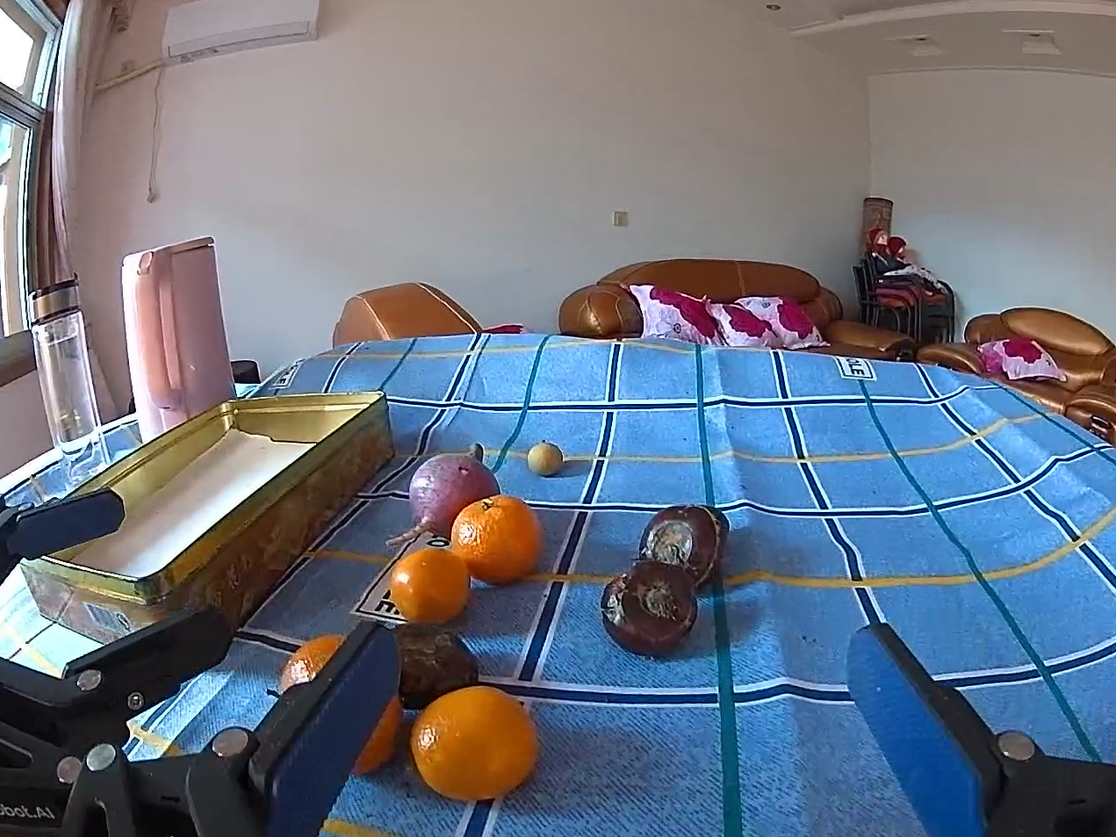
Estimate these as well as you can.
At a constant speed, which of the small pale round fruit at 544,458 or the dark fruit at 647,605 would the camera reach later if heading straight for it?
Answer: The small pale round fruit.
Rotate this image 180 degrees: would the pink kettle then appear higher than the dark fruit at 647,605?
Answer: No.
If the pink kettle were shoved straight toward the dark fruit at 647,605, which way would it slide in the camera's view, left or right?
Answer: Right.
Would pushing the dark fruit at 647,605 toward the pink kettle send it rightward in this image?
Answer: No.
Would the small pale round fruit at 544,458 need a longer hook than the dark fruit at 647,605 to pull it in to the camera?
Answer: Yes.
